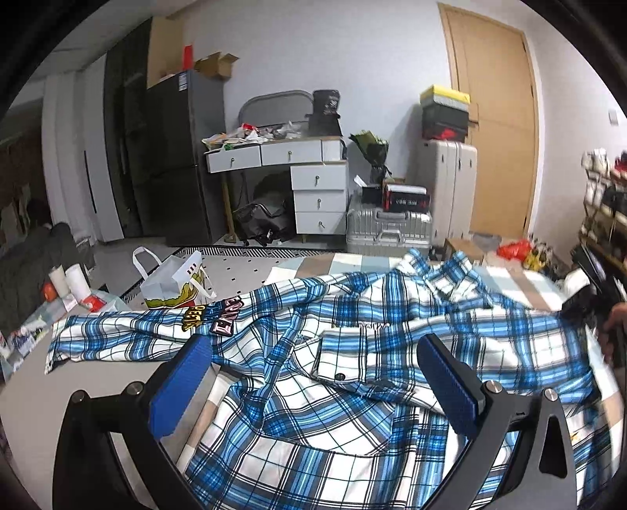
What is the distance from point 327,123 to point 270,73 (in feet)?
2.530

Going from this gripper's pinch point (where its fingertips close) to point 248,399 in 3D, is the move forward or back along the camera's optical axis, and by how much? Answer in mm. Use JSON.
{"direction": "forward", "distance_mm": 96}

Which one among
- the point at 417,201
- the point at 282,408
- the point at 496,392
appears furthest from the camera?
the point at 417,201

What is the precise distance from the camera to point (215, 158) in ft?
4.452

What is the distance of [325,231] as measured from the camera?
1.516 m

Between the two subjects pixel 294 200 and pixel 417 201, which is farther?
pixel 294 200

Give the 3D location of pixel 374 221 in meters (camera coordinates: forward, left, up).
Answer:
(1.179, -0.305, 0.233)

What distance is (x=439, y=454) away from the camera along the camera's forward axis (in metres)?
0.156

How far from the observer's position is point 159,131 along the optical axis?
1282 millimetres

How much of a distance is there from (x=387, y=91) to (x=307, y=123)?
65.9cm

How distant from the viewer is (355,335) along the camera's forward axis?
1.032 ft

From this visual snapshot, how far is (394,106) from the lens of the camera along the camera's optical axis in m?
1.373

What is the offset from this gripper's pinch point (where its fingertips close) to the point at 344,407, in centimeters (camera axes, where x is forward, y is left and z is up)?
(10.0, -3.3, -11.7)

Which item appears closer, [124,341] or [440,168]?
[124,341]

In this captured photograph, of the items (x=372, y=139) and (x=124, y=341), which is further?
(x=372, y=139)

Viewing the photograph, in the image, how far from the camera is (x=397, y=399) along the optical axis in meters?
0.223

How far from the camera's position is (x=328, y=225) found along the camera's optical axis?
1492 millimetres

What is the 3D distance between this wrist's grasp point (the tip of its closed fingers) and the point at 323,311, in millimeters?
234

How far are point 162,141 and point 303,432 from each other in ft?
6.255

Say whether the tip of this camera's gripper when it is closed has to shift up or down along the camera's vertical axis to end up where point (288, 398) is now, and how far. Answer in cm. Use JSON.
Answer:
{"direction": "down", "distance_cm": 11.1}

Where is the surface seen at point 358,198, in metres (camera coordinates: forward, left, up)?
(1.348, -0.257, 0.405)

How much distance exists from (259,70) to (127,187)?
5.127 feet

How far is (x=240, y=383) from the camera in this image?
0.762 ft

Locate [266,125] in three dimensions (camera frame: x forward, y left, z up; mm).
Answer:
(1520, 347, 1042)

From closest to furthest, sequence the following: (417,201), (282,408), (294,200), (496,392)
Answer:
(496,392)
(282,408)
(417,201)
(294,200)

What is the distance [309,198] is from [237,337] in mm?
1244

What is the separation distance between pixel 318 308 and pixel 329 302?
0.019 metres
